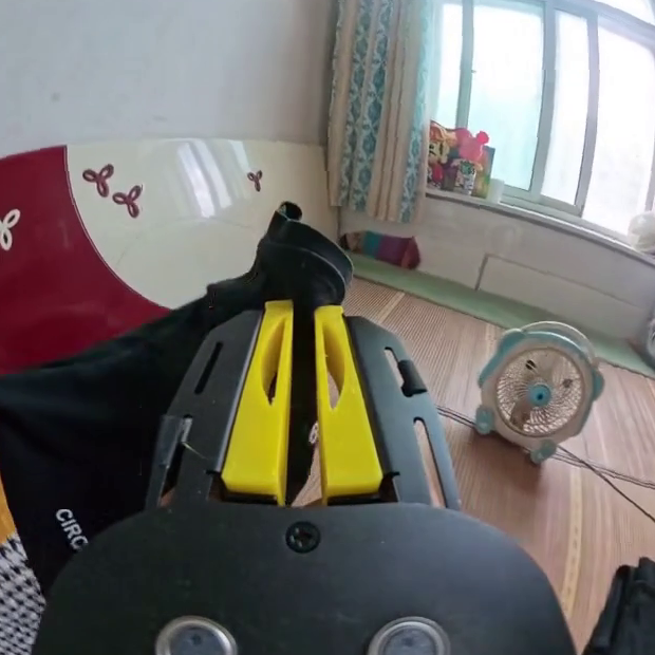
> What's the length of the vector from the surface at (100, 336) to the surface at (386, 50) in centimetres?
It comes to 219 cm.
> What's the length of the vector from the surface at (170, 223) to the surface at (210, 230) in centimetres?
It comes to 21 cm.
> What's the length of the vector from the surface at (146, 249) to the surface at (460, 450) in centimetres?
It comes to 123 cm.
> What's the distance from my viewpoint to the surface at (506, 211) in centimetres?
160 cm from the camera.
